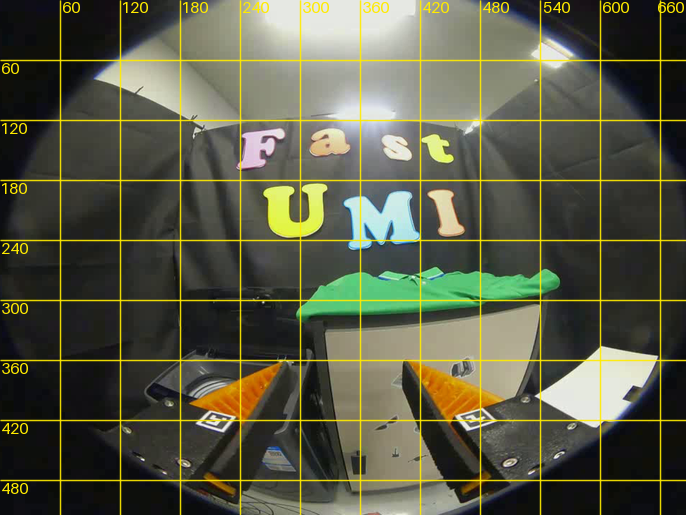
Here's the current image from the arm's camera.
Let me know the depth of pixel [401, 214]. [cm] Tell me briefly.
About 112.5 cm.

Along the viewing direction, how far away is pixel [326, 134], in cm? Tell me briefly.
Approximately 122.5 cm.

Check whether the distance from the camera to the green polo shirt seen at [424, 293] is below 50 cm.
Yes

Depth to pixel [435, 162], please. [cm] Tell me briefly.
It's roughly 121.3 cm from the lens.

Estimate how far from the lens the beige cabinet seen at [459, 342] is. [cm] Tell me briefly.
Looks like 28.8 cm.

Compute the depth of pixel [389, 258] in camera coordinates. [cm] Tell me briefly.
Roughly 108.9 cm.

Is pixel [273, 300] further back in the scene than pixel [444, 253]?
No

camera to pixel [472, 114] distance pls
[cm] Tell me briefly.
218.1 cm or so.

